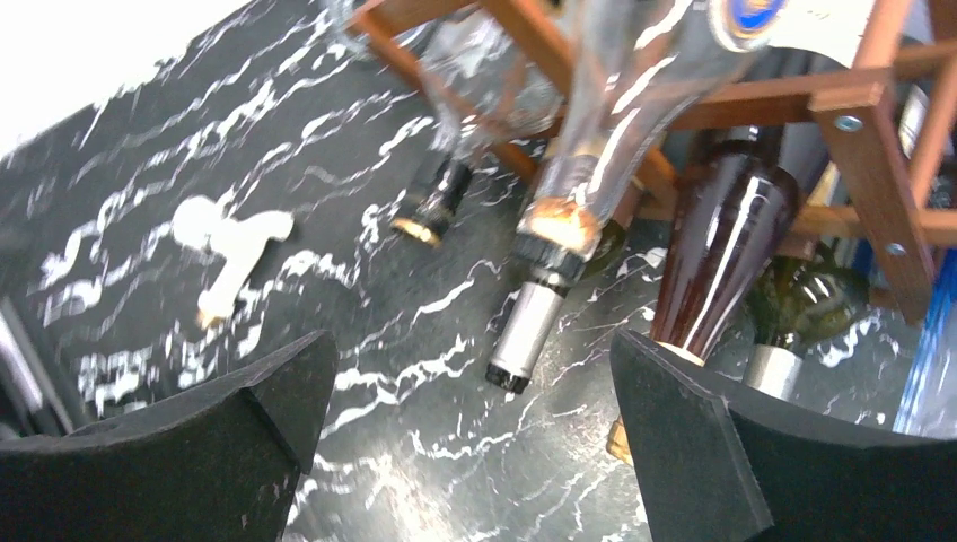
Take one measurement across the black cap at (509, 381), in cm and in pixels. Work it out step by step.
Actual span ~ 2.7 cm
Endpoints: (485, 372), (525, 388)
Span in pixels = sqrt((525 - 485)**2 + (388 - 372)**2) = 43 px
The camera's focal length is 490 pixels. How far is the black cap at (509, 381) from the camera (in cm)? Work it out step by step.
Depth = focal length * actual span / span in pixels = 490 * 2.7 / 43 = 30.8 cm
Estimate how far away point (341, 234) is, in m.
0.418
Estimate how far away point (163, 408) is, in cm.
8.6
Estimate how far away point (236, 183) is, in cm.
43.0
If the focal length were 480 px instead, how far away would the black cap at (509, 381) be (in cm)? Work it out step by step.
Depth = focal length * actual span / span in pixels = 480 * 2.7 / 43 = 30.1 cm
